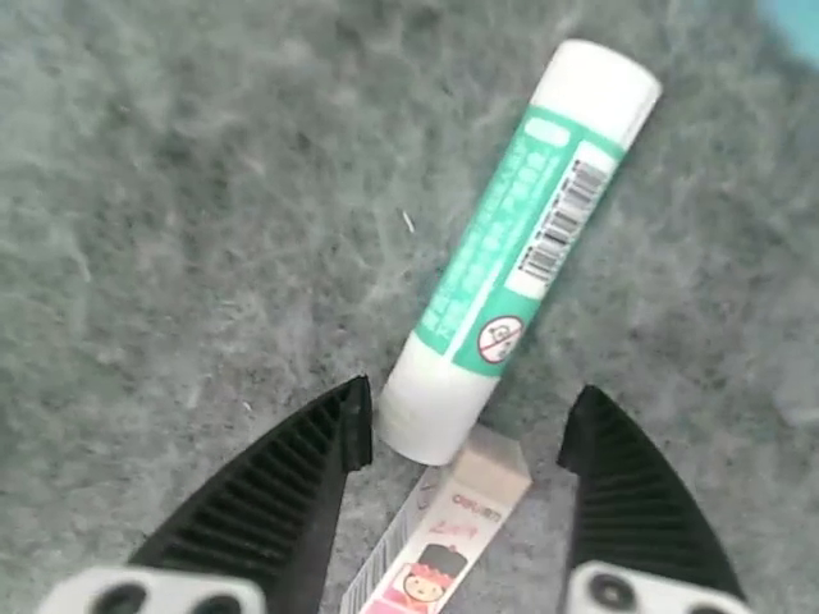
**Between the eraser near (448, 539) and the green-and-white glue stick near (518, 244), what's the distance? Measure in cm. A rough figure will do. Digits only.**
6

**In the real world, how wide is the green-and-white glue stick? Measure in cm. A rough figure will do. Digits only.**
2

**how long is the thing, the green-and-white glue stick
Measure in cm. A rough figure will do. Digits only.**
8

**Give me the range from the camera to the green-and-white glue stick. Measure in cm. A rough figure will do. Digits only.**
11

